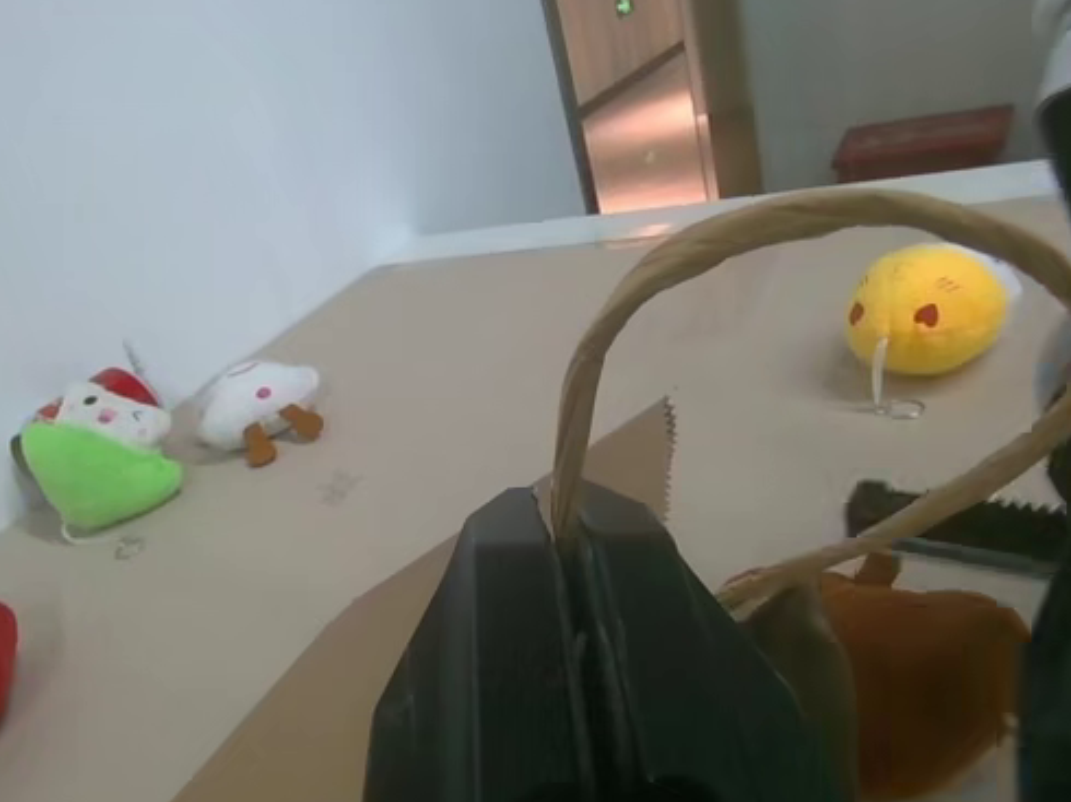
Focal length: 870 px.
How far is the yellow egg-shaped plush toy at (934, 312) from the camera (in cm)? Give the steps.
Real size ≈ 6.6 cm
Opposite edges: (862, 281), (994, 339)
Apparent size = √((994 - 862)² + (339 - 281)²) = 144 px
Distance = focal length × real size / apparent size = 870 × 6.6 / 144 = 39.9 cm
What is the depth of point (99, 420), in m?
0.524
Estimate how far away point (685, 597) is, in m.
0.069
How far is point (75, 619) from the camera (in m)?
0.451
